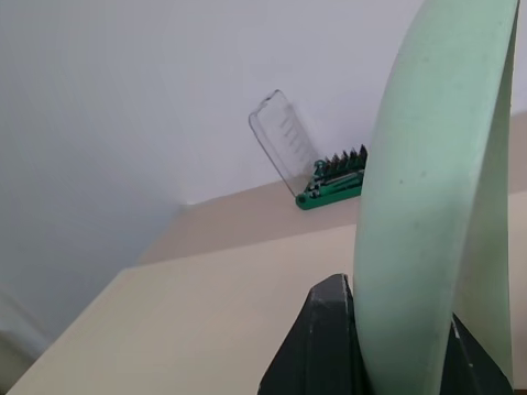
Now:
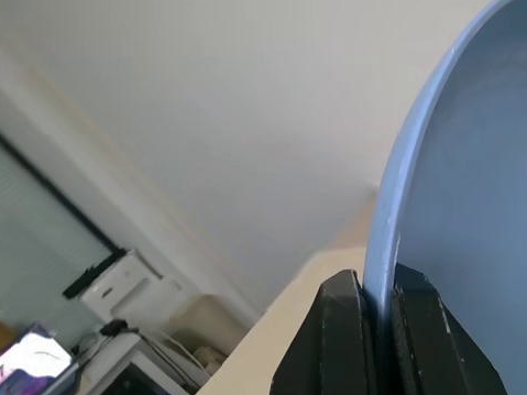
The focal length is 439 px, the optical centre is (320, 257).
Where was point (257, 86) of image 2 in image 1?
[75, 91]
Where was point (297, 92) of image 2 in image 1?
[120, 104]
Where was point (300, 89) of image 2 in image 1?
[124, 101]
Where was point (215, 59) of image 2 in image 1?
[23, 54]
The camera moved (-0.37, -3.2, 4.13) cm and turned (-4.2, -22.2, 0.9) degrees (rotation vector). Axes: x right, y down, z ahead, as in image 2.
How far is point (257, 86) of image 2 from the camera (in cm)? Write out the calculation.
Match in image 1: (75, 91)
Lens distortion: small
Without the rotation = (75, 91) rotated by (4.2, 22.2, -0.9) degrees = (260, 78)
Parallax in y = 78 − 86 = -8 px, too small to triangulate
Estimated depth ≈ 85.5 cm
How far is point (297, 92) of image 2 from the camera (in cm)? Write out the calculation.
Match in image 1: (120, 104)
Lens distortion: small
Without the rotation = (120, 104) rotated by (4.2, 22.2, -0.9) degrees = (297, 84)
Parallax in y = 84 − 92 = -8 px, too small to triangulate
Estimated depth ≈ 81.8 cm
